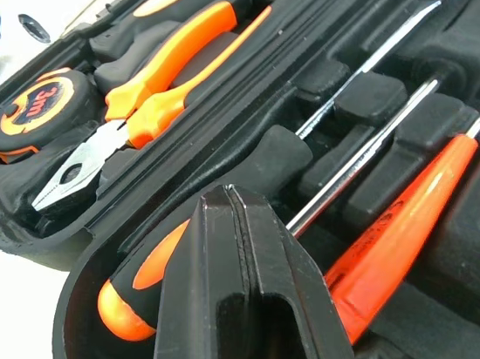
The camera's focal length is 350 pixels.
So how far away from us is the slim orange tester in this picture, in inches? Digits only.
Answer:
2.9
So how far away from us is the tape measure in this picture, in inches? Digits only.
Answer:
6.3
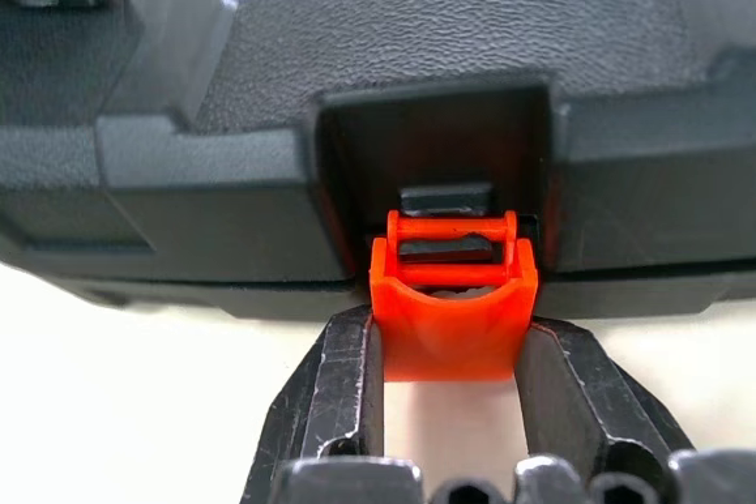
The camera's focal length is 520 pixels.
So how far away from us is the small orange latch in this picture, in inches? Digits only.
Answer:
3.3
